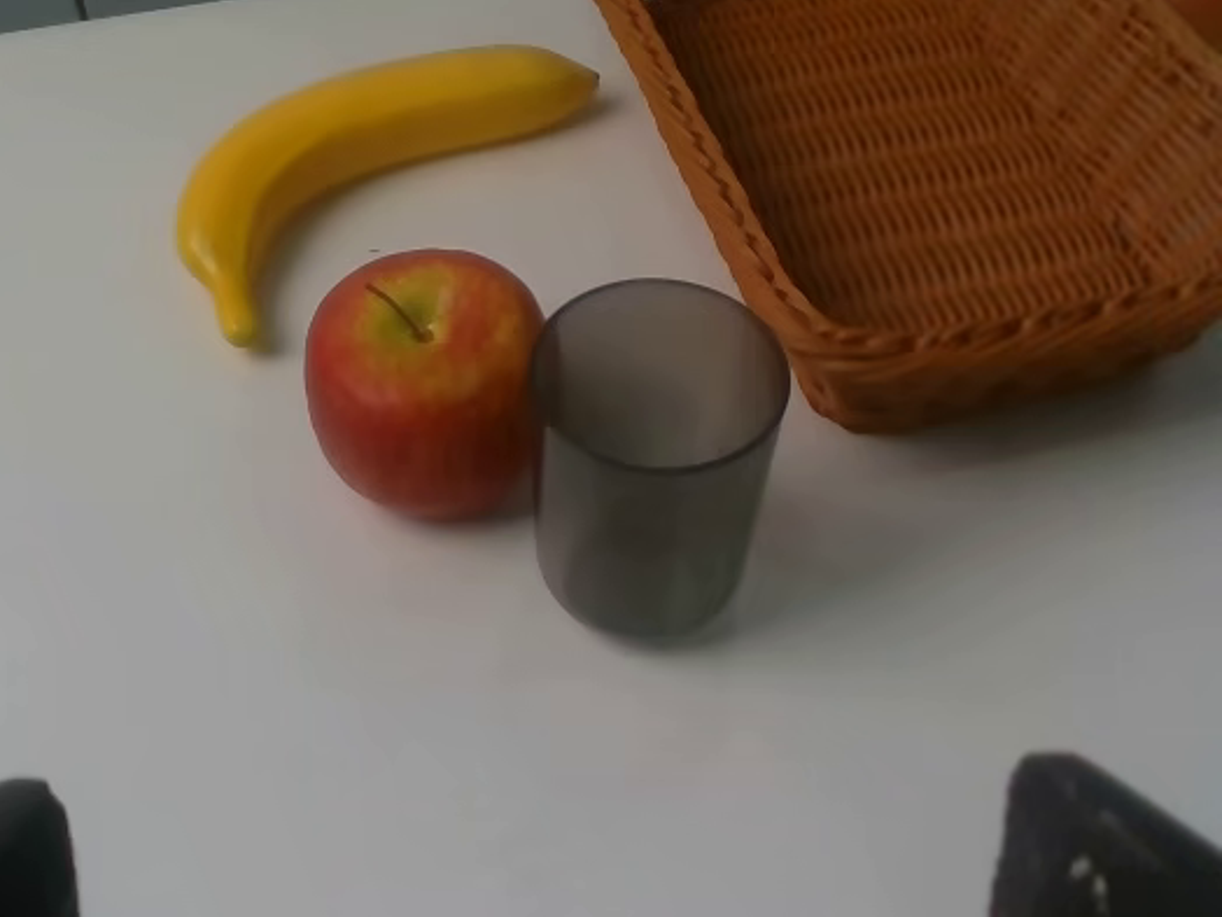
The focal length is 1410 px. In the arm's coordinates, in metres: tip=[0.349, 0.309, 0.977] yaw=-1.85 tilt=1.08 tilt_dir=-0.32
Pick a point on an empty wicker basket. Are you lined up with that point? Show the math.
Empty wicker basket: at (987, 337)
Where the gripper would land if lowered vertically: below the picture
Error right in the picture ≈ 0.158 m
Error up in the picture ≈ 0.237 m
Picture right, in the arm's axes = (cos(yaw), sin(yaw)) = (cos(-1.85), sin(-1.85)) = (-0.276, -0.961)
Picture up, in the arm's axes = (-sin(yaw), cos(yaw)) = (0.961, -0.276)
Move = error right × picture right + error up × picture up = 0.158 × (-0.276, -0.961) + 0.237 × (0.961, -0.276) = (0.184, -0.217) m
Target = tip + move = (0.349, 0.309) + (0.184, -0.217) = (0.533, 0.092) m
Length of the move = √(0.184² + (-0.217)²) = 0.285 m
Lined up (within 0.02 m)? 0.285 ≥ 0.02, so no
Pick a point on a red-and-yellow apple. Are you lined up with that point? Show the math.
Red-and-yellow apple: at (420, 379)
Where the gripper would land if lowered vertically: below the picture
Error right in the picture ≈ -0.006 m
Error up in the picture ≈ 0.225 m
Picture right, in the arm's axes = (cos(yaw), sin(yaw)) = (cos(-1.85), sin(-1.85)) = (-0.276, -0.961)
Picture up, in the arm's axes = (-sin(yaw), cos(yaw)) = (0.961, -0.276)
Move = error right × picture right + error up × picture up = -0.006 × (-0.276, -0.961) + 0.225 × (0.961, -0.276) = (0.218, -0.056) m
Target = tip + move = (0.349, 0.309) + (0.218, -0.056) = (0.567, 0.253) m
Length of the move = √(0.218² + (-0.056)²) = 0.225 m
Lined up (within 0.02 m)? 0.225 ≥ 0.02, so no
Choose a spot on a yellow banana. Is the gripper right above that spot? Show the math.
Yellow banana: at (360, 138)
Where the gripper would land if lowered vertically: below the picture
Error right in the picture ≈ -0.031 m
Error up in the picture ≈ 0.385 m
Picture right, in the arm's axes = (cos(yaw), sin(yaw)) = (cos(-1.85), sin(-1.85)) = (-0.276, -0.961)
Picture up, in the arm's axes = (-sin(yaw), cos(yaw)) = (0.961, -0.276)
Move = error right × picture right + error up × picture up = -0.031 × (-0.276, -0.961) + 0.385 × (0.961, -0.276) = (0.379, -0.076) m
Target = tip + move = (0.349, 0.309) + (0.379, -0.076) = (0.728, 0.233) m
Length of the move = √(0.379² + (-0.076)²) = 0.387 m
Lined up (within 0.02 m)? 0.387 ≥ 0.02, so no
